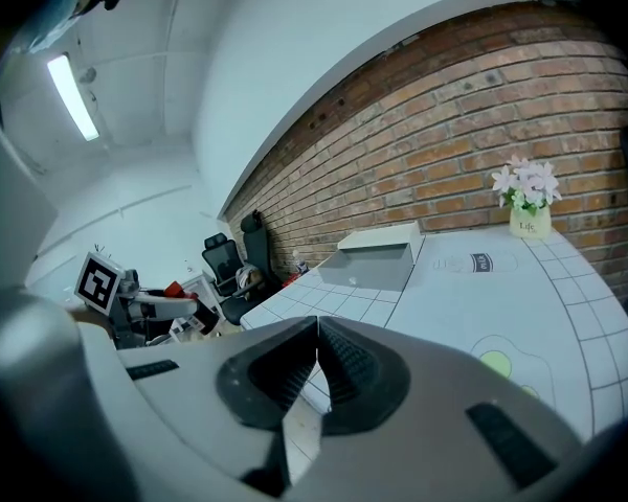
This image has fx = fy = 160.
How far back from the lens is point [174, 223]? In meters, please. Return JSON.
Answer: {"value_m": 2.021}
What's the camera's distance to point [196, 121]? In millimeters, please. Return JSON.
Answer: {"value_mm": 1546}
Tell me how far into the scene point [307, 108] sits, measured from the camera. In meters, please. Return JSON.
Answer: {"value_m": 0.566}
